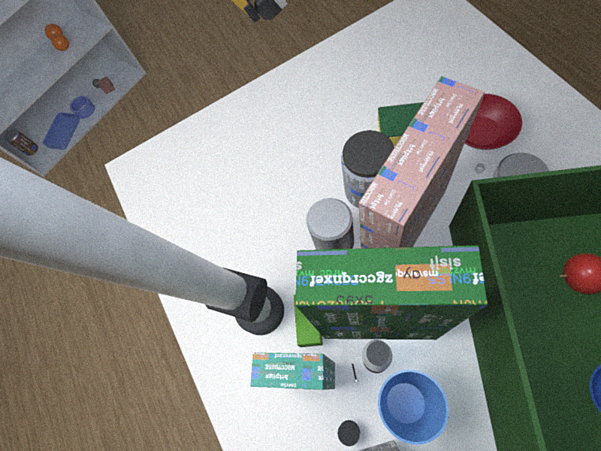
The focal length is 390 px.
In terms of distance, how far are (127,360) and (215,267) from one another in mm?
1160

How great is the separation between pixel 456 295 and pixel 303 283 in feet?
0.48

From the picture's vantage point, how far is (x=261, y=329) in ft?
2.12

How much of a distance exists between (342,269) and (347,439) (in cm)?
32.3

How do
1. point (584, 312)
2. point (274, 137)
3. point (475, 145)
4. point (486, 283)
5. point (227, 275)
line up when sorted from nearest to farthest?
point (227, 275), point (486, 283), point (584, 312), point (475, 145), point (274, 137)

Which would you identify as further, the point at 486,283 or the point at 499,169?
the point at 499,169

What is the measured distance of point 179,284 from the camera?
0.36 metres

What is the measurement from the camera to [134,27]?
2.05m

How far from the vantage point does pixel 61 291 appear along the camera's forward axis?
1534 millimetres

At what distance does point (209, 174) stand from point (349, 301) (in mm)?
531

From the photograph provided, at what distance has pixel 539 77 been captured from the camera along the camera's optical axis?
0.79 m

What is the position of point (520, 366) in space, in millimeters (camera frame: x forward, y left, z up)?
(449, -252, -161)

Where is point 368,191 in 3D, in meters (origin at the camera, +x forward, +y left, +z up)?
(0.451, -0.078, 0.039)

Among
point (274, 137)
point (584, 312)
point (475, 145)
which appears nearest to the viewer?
point (584, 312)

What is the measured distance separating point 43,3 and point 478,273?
1975 mm

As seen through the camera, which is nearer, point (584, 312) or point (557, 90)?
point (584, 312)

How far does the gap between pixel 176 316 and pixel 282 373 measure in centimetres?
31.6

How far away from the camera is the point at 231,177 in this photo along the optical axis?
2.658ft

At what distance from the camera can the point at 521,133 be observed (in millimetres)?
745

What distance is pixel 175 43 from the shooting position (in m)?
1.96

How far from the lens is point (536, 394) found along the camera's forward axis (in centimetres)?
58.0

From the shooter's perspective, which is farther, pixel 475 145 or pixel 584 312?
pixel 475 145

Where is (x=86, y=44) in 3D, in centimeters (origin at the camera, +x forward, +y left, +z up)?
(163.6, 89.2, 75.2)
